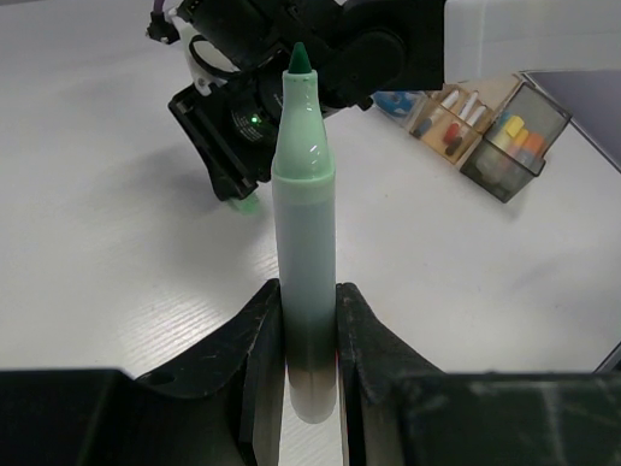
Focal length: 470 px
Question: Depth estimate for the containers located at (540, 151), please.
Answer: Estimated at 57.1cm.

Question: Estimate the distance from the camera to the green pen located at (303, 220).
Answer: Roughly 10.2cm.

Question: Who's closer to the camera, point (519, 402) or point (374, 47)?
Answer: Point (519, 402) is nearer.

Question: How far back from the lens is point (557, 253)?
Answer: It's 56.1cm away.

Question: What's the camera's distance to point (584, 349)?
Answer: Point (584, 349) sits about 49.7cm away.

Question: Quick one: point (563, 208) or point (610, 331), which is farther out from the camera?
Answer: Point (563, 208), it's more distant.

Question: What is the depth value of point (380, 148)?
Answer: It's roughly 57.4cm from the lens.

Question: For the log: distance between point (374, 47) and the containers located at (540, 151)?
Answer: Roughly 40.0cm in a straight line.

